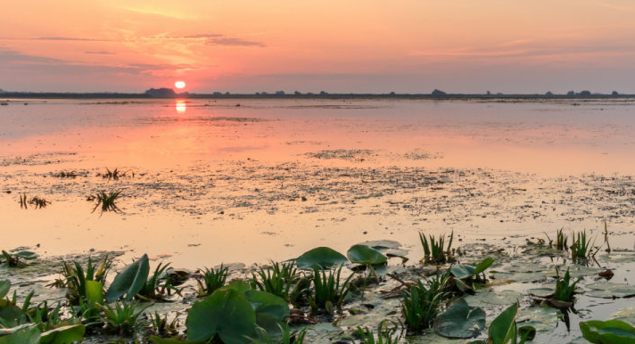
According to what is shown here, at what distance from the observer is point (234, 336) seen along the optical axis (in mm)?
2969

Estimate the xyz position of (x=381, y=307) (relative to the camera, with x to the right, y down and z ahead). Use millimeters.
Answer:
(402, 848, 3629)

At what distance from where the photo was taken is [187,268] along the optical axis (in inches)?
181

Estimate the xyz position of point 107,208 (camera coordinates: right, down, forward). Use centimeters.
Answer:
(-227, 44, 694)

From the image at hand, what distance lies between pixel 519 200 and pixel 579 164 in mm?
3565

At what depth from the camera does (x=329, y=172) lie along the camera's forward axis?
9584 millimetres

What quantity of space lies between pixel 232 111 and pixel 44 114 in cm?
1094

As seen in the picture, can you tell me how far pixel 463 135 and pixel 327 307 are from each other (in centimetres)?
1463

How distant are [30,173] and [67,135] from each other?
29.7ft

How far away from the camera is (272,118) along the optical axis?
1151 inches

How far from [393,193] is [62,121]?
22792 millimetres

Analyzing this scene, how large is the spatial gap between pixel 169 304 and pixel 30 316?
31.2 inches

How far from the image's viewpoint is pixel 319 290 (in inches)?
142

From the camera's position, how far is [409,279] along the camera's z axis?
4186 mm

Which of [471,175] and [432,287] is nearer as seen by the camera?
[432,287]

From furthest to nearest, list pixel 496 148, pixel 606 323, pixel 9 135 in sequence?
pixel 9 135 > pixel 496 148 > pixel 606 323

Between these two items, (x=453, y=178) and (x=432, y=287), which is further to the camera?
(x=453, y=178)

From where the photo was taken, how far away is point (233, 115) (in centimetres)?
3461

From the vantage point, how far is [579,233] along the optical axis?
479 centimetres

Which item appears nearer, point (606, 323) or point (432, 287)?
point (606, 323)

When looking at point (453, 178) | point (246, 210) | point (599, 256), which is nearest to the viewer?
point (599, 256)

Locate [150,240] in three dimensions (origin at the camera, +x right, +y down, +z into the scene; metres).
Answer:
(-1.45, 0.62, 5.50)

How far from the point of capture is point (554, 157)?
10881 millimetres
